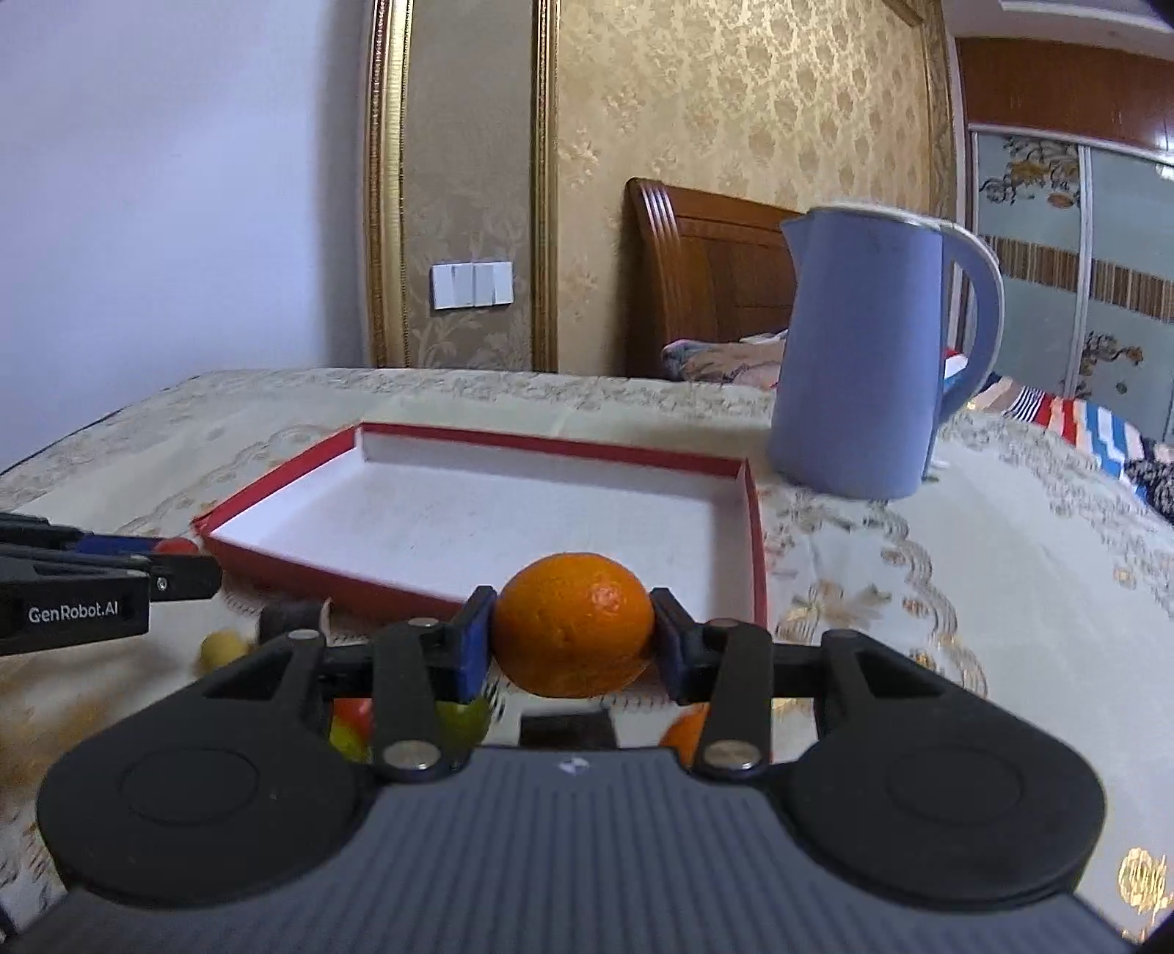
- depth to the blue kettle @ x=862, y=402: 37.9 cm
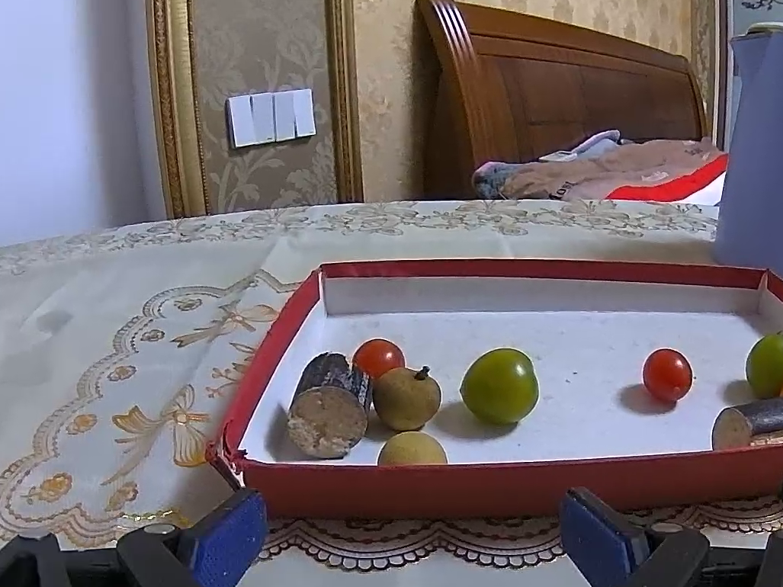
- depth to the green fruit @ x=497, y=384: 24.8 cm
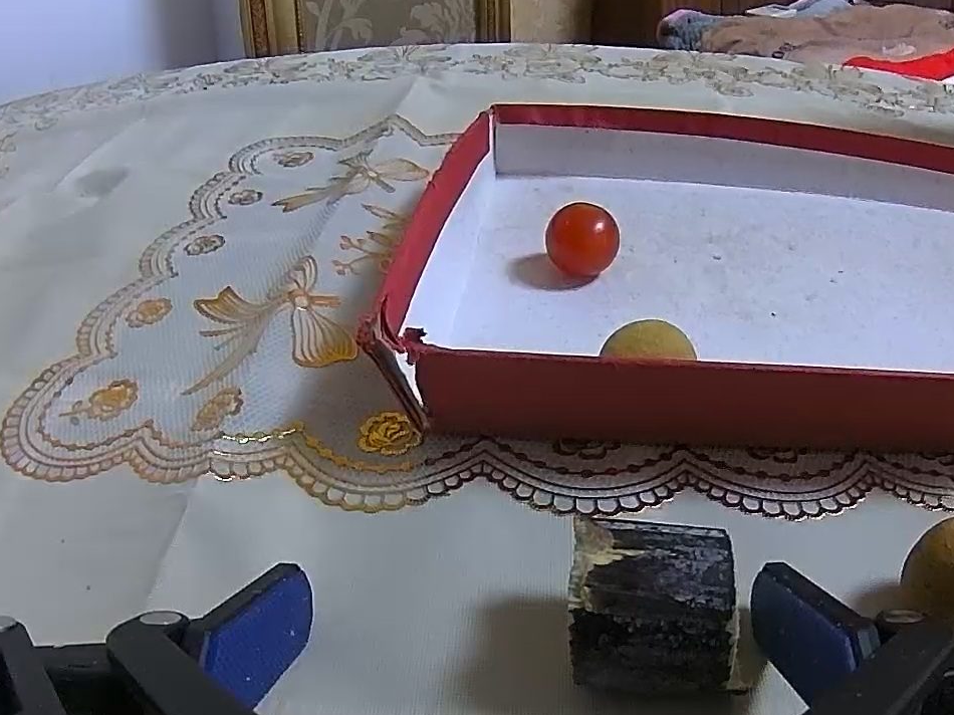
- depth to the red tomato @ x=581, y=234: 25.6 cm
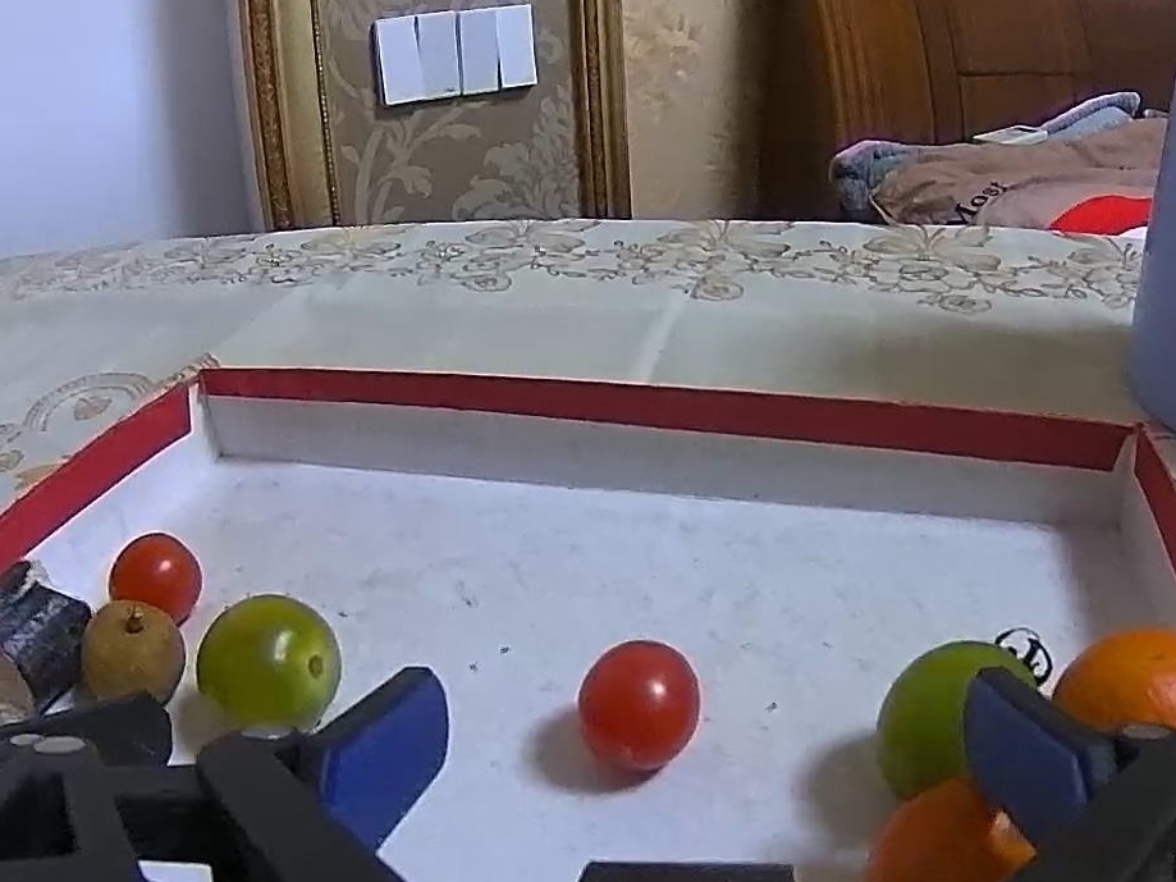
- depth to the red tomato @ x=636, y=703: 18.6 cm
